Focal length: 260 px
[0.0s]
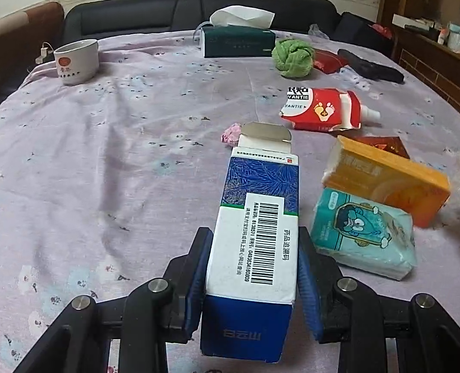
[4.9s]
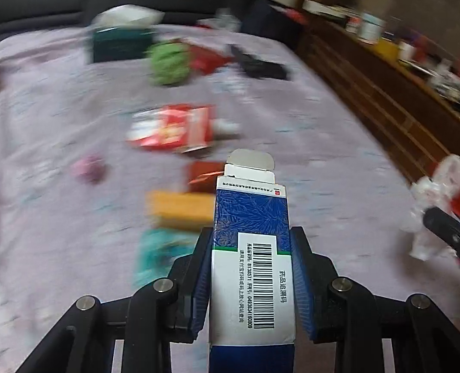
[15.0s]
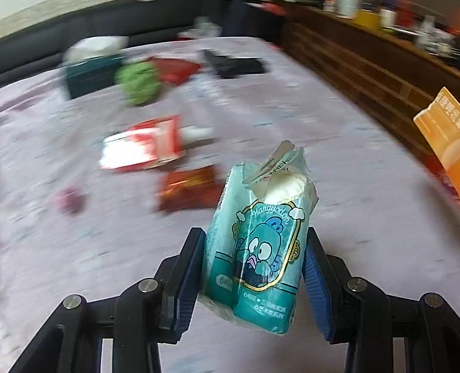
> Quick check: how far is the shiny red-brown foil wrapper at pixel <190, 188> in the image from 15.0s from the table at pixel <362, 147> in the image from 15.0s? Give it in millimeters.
240mm.
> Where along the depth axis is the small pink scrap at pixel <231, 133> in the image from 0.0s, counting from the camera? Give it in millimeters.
242mm.
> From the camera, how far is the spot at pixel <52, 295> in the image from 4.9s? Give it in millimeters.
164mm.
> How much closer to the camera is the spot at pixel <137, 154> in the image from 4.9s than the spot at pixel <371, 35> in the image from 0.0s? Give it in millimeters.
753mm.
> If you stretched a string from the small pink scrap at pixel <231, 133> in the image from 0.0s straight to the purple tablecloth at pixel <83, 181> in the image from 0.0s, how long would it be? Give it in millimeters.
143mm.
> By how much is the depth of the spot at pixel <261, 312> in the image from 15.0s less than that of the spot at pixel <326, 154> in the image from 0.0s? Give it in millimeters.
157mm.
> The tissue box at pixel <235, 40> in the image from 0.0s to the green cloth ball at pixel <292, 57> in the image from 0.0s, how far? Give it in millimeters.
138mm.
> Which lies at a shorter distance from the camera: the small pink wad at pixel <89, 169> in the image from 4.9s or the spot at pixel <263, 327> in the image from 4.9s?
The spot at pixel <263, 327> in the image from 4.9s.
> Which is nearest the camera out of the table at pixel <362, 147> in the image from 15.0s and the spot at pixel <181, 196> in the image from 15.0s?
The spot at pixel <181, 196> in the image from 15.0s.
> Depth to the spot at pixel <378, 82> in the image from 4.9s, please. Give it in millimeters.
755mm.
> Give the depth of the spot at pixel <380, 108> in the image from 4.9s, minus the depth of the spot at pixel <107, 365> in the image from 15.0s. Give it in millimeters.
627mm.
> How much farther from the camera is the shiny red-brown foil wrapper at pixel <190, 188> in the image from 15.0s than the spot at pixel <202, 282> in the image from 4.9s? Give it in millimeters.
153mm.
